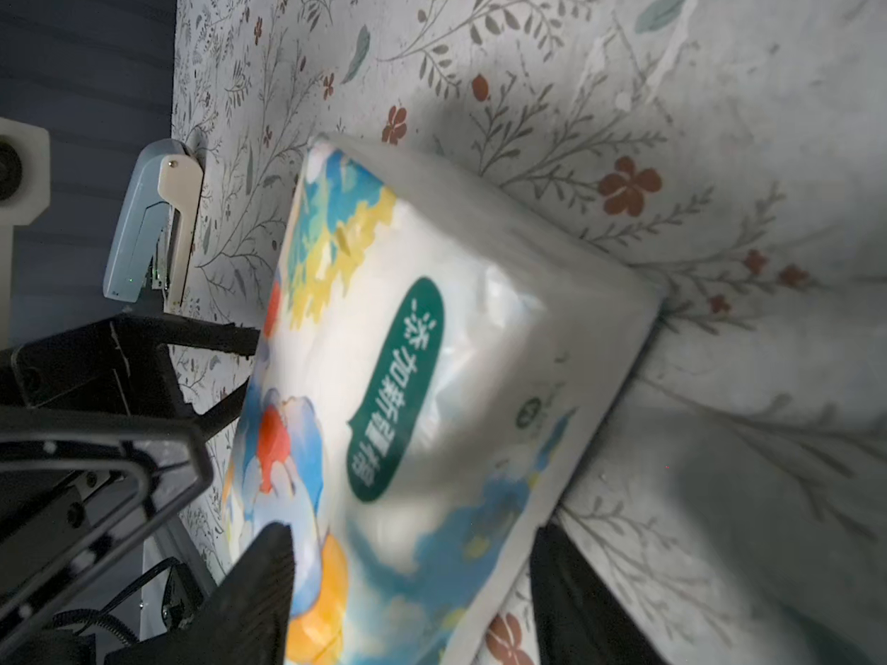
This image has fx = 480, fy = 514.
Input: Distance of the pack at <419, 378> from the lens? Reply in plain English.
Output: Approximately 82 millimeters.
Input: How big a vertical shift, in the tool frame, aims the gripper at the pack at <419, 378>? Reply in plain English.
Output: A correction of 37 millimeters up.
